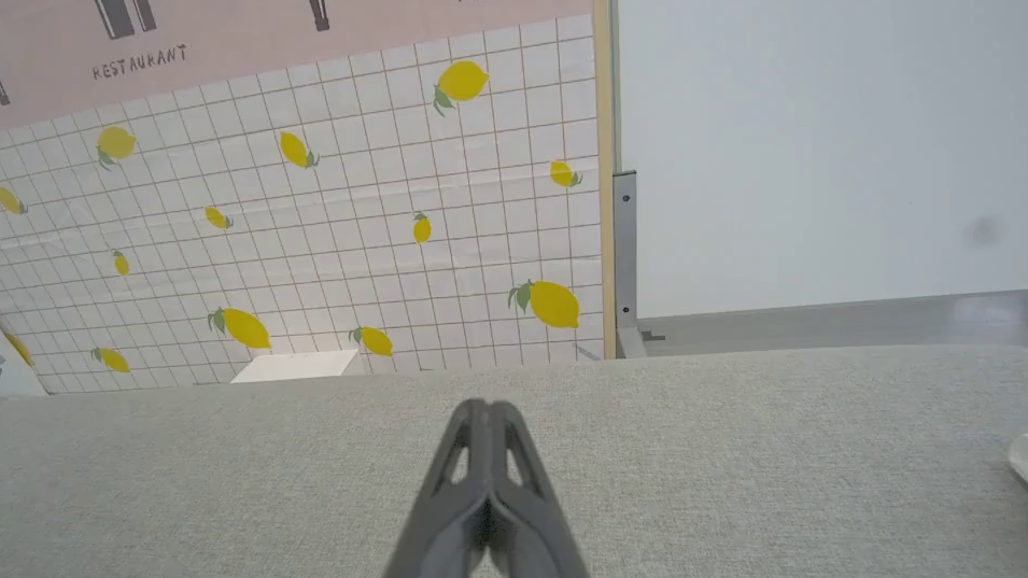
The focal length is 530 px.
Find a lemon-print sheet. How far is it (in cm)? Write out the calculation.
Pixel: (340, 202)
Edge pixels: (249, 75), (279, 352)
Span in pixels = √((279 − 249)² + (352 − 75)²) = 279 px
Actual span ≈ 48.4 cm
Distance = focal length × actual span ÷ span in pixels = 530 × 48.4 ÷ 279 = 91.9 cm
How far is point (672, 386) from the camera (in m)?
0.36
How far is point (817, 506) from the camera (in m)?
0.25
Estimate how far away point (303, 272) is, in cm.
95.1
